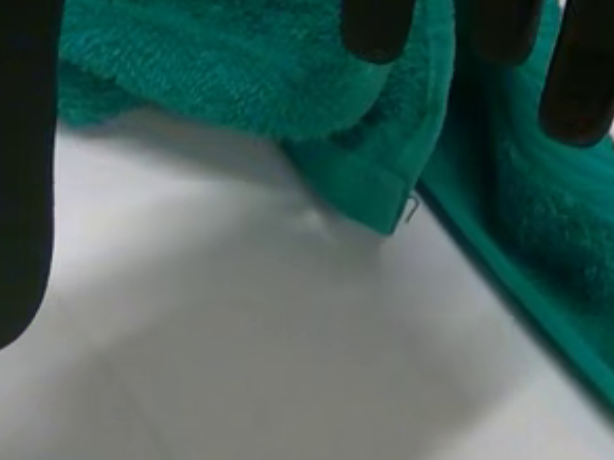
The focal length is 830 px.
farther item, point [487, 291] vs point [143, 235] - point [487, 291]
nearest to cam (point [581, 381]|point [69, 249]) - point [69, 249]
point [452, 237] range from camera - 25.1cm
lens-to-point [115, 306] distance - 19.4cm
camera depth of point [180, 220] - 21.7cm
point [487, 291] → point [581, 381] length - 3.9cm
